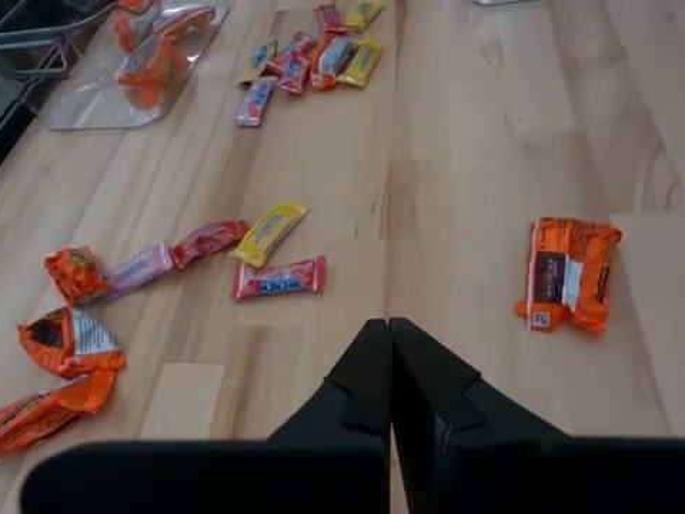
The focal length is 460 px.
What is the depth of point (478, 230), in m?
0.297
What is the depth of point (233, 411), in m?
0.259
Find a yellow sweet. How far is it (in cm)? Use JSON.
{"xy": [280, 220], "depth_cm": 32.4}
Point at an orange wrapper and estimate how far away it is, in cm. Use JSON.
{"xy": [29, 420], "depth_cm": 26.0}
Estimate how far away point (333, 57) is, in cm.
40.5
